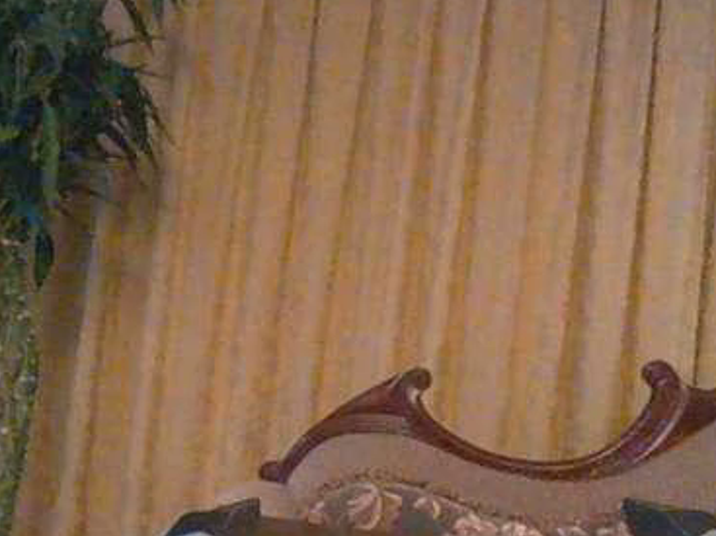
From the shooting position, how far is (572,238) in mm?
2247

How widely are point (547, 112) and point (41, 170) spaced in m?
1.39

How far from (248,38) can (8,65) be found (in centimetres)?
87.1

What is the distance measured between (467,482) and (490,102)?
118.8 centimetres

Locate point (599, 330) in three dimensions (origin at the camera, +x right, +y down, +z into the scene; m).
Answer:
(0.705, 0.181, 2.186)

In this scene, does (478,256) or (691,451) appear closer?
(691,451)

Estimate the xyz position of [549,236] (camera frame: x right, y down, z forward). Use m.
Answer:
(0.567, -0.091, 2.255)

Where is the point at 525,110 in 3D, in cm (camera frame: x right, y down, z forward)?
(50.3, -46.8, 230.5)

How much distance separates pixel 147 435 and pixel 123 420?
0.09 meters

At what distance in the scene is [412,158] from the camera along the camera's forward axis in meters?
2.33

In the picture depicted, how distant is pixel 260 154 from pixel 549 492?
4.386 feet

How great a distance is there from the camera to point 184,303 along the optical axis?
93.59 inches

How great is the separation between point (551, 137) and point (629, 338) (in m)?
0.64

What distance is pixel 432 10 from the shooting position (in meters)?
2.38

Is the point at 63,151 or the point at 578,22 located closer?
the point at 63,151

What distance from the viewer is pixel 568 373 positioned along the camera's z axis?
2.21 m

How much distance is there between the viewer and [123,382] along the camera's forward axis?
2358mm

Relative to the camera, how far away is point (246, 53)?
7.980ft

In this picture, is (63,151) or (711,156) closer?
(63,151)

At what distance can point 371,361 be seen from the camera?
2.28 meters

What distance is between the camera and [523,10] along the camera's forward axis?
2341mm
